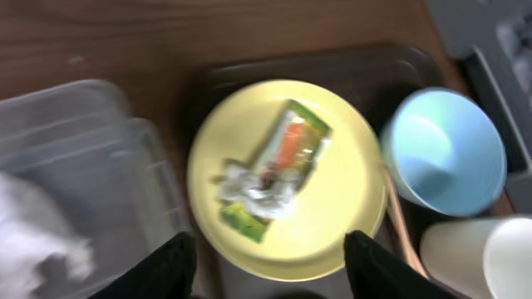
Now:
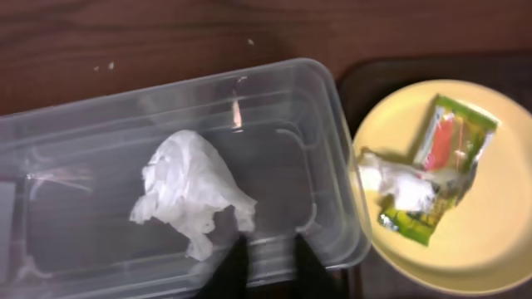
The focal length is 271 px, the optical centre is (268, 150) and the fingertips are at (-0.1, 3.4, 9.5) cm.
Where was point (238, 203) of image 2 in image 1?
[63, 246]
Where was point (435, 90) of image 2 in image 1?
[277, 91]
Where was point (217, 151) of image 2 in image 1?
[39, 189]
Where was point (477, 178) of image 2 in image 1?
[315, 176]
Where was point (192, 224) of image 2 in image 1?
[8, 285]
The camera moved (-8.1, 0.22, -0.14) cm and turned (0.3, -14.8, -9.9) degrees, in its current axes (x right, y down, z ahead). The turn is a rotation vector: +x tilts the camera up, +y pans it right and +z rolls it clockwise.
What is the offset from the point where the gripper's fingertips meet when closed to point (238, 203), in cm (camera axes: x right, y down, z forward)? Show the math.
Match in image 1: (63, 246)
Lens distortion: small
Without the rotation = (63, 246) rotated by (-0.3, 14.8, 9.9) degrees = (145, 208)
Disparity in x = 145 − 238 = -93 px
Pixels from centre = 145 − 268 = -123 px
Depth = (focal length × move right − pixels from centre × move ahead) ÷ disparity = (271 × (-8.1) − (-123) × (-0.14)) ÷ (-93) = (-2195.1 − 17.22) ÷ (-93) = -2212.32 ÷ (-93) = 23.8 cm
Right of the camera = (x − centre x) × depth ÷ focal length = (238 − 268) × 23.8 ÷ 271 = -2.6 cm
Down from the camera = (y − centre y) × depth ÷ focal length = (203 − 150) × 23.8 ÷ 271 = 4.7 cm
Offset = (right, down, depth) − fingertips = (-2.6, 4.7, 23.8) − (-0.1, 3.4, 9.5) = (-2.5, 1.3, 14.3) cm
Between the fingers? no
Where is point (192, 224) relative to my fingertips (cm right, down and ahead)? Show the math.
Match in image 1: (8, 285)
Lens distortion: small
Without the rotation = (8, 285) rotated by (-0.3, 14.8, 9.9) degrees = (103, 229)
Disparity in x = 103 − 192 = -89 px
Pixels from centre = 103 − 268 = -165 px
Depth = (focal length × move right − pixels from centre × move ahead) ÷ disparity = (271 × (-8.1) − (-165) × (-0.14)) ÷ (-89) = (-2195.1 − 23.1) ÷ (-89) = -2218.2 ÷ (-89) = 24.9 cm
Right of the camera = (x − centre x) × depth ÷ focal length = (192 − 268) × 24.9 ÷ 271 = -7.0 cm
Down from the camera = (y − centre y) × depth ÷ focal length = (224 − 150) × 24.9 ÷ 271 = 6.8 cm
Offset = (right, down, depth) − fingertips = (-7.0, 6.8, 24.9) − (-0.1, 3.4, 9.5) = (-6.9, 3.4, 15.4) cm
Between the fingers? no
